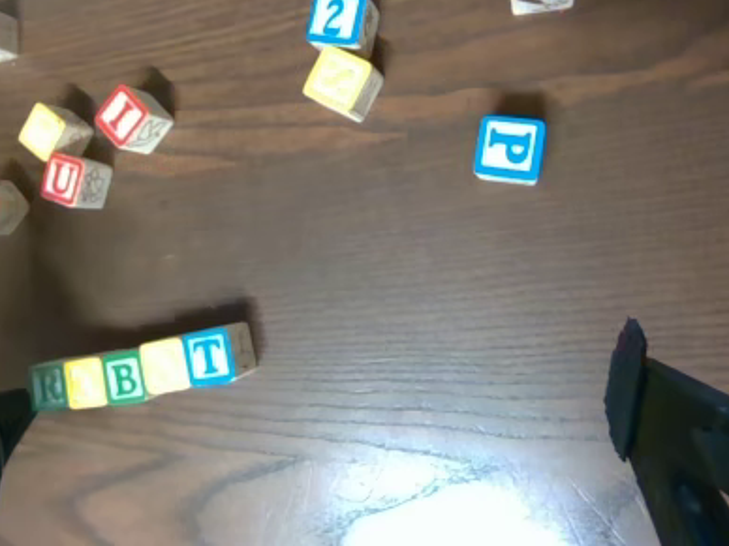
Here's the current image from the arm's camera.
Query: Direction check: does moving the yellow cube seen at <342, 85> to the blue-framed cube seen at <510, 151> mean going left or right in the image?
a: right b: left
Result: a
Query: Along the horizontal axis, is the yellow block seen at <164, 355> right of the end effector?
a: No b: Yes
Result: a
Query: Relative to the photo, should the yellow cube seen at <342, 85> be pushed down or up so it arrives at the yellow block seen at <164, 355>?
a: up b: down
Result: b
